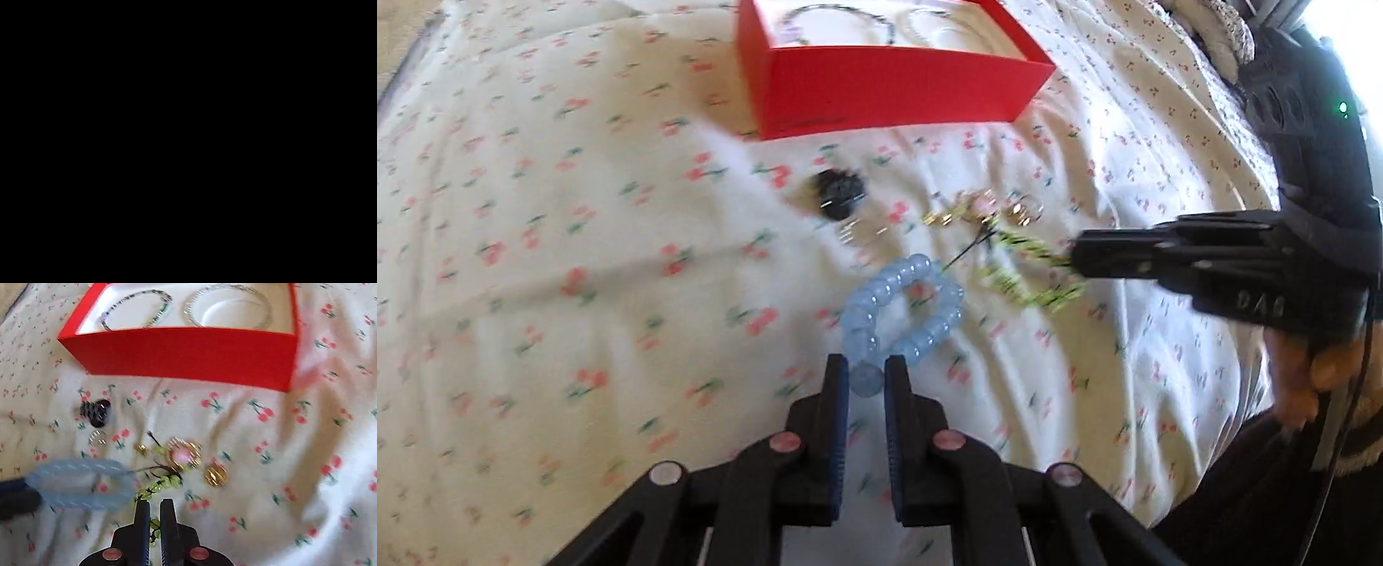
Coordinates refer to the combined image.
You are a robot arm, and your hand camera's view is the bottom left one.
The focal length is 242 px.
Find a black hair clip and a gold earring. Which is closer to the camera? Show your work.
Black hair clip: at (95, 411), depth ≈ 19.5 cm
Gold earring: at (216, 475), depth ≈ 15.2 cm
Comparison: 15.2 < 19.5
Closer: gold earring
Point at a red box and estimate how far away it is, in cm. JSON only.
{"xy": [186, 357], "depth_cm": 15.3}
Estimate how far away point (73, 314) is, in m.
0.18
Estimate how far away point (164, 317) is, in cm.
16.6
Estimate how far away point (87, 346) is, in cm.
17.6
